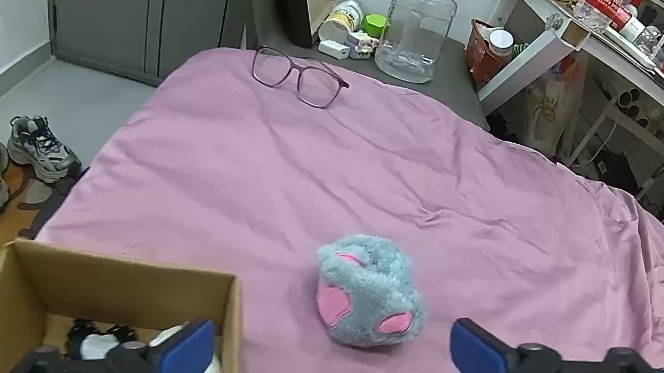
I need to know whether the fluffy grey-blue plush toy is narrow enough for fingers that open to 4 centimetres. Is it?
Nope
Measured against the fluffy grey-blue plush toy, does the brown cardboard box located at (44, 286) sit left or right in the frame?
Left
